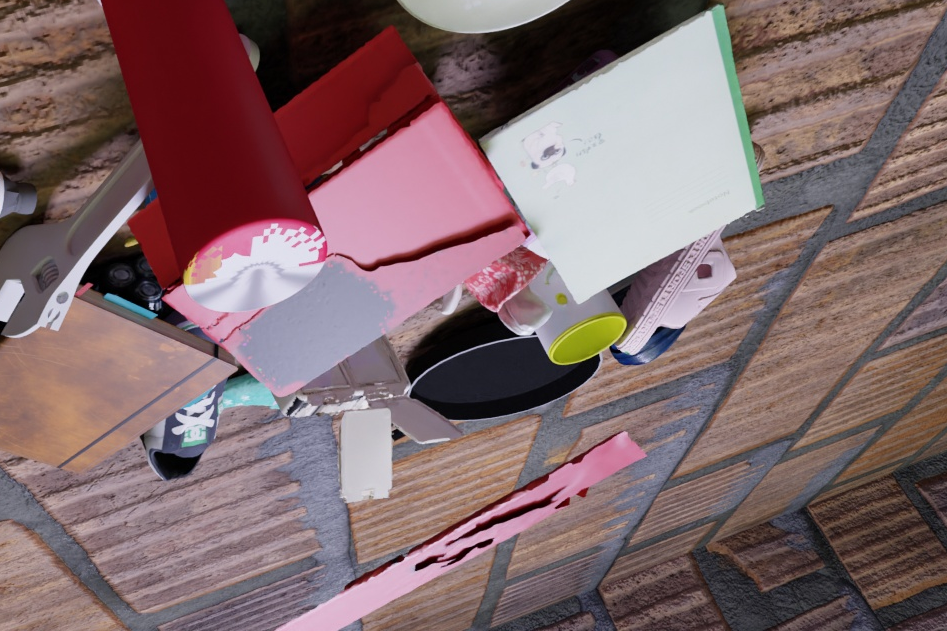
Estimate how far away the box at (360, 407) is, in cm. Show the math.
Edge pixels: (306, 383), (386, 497)
True size parallel to the image plane ≈ 12.7 cm
Apparent size = √((386 - 306)² + (497 - 383)²) = 139 px
Focal length ≈ 920 px
Depth = focal length × true size / apparent size = 920 × 12.7 / 139 = 84.1 cm
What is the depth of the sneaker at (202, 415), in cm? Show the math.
Edge pixels: (196, 325), (167, 480)
True size parallel to the image plane ≈ 14.7 cm
Apparent size = √((196 - 167)² + (480 - 325)²) = 158 px
Depth = focal length × true size / apparent size = 920 × 14.7 / 158 = 85.6 cm
